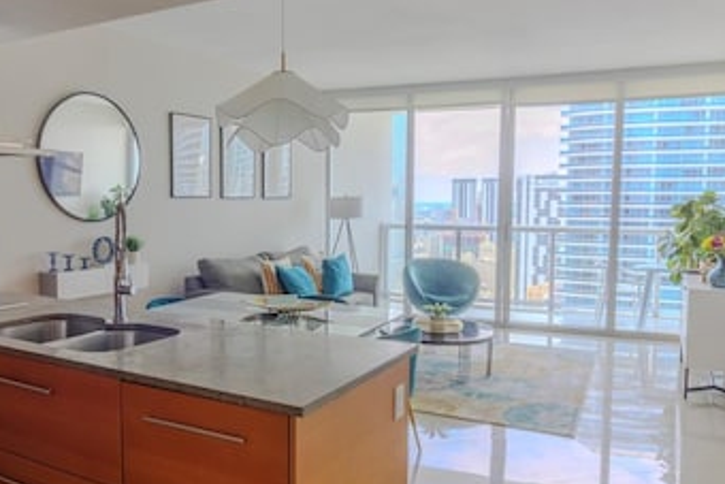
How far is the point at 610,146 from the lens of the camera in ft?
22.7

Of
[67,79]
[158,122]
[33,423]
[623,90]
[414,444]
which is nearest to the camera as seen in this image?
[33,423]

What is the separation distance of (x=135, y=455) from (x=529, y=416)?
288 centimetres

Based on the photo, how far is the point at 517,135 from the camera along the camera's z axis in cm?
722

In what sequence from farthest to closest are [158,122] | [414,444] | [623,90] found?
[623,90] > [158,122] > [414,444]

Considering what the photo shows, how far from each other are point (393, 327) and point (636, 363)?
9.01 feet

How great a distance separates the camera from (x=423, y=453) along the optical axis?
3.55m

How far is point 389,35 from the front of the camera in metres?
5.31

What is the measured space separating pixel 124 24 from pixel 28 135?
1195mm

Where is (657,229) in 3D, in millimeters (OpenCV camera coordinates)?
(2837, -116, 6923)

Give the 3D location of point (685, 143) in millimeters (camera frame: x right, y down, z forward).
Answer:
(3000, -916, 6746)

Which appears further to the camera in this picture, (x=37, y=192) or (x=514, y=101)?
(x=514, y=101)

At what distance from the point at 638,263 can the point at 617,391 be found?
246 cm

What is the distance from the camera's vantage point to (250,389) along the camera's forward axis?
1703mm

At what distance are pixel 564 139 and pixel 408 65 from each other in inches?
71.1

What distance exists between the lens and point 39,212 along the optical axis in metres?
4.15

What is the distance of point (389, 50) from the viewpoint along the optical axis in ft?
19.2

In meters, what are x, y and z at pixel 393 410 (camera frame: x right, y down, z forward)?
(0.09, 0.54, 2.14)

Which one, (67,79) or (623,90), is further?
(623,90)

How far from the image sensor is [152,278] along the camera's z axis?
5130 millimetres

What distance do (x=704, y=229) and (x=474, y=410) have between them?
8.14 ft

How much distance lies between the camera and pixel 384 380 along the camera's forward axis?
2083 millimetres

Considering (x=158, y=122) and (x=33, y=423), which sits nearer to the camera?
(x=33, y=423)
